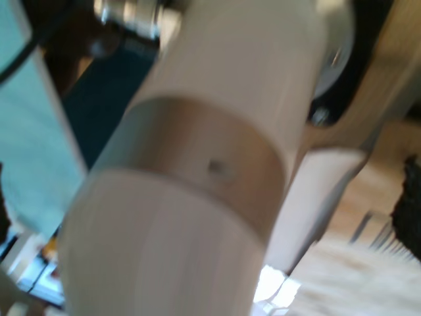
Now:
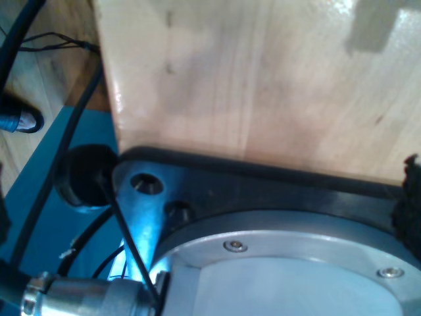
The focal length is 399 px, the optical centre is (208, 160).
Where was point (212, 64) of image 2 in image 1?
out of view
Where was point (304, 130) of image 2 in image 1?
out of view
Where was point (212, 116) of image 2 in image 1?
out of view
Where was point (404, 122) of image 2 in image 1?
out of view
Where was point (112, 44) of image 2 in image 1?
out of view
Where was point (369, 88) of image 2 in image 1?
out of view
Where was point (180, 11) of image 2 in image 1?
out of view
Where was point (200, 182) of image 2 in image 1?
out of view
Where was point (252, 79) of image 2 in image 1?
out of view
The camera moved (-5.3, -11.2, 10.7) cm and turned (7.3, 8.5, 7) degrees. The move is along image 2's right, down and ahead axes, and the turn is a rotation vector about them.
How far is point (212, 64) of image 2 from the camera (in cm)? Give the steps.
Same point in image 1: out of view, so can't triangulate
Depth ~ 10.9 cm
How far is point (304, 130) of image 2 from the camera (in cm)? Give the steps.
Same point in image 1: out of view, so can't triangulate
Depth ~ 12.0 cm
